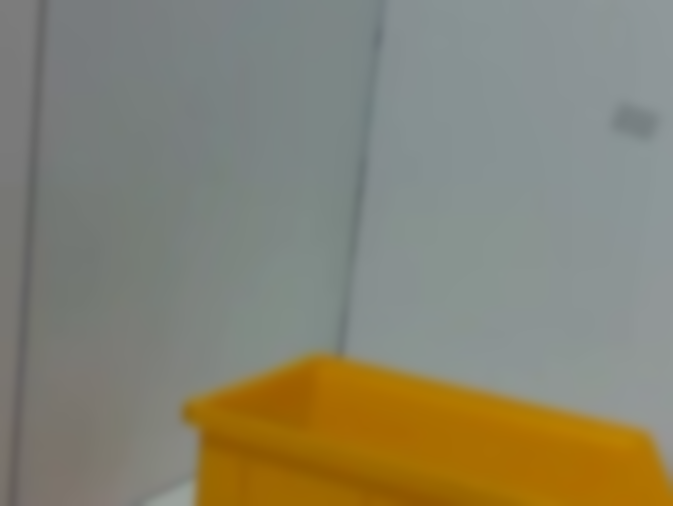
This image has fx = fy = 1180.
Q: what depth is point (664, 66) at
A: around 868mm
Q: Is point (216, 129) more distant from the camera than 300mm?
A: yep
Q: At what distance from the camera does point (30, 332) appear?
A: around 606mm
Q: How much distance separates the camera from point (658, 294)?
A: around 891mm
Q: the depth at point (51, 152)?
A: around 596mm
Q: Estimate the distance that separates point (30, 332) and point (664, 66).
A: around 499mm
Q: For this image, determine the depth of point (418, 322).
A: around 964mm
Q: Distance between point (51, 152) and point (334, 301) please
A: around 399mm
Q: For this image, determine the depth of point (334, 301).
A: around 957mm
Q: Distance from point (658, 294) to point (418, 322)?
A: around 184mm
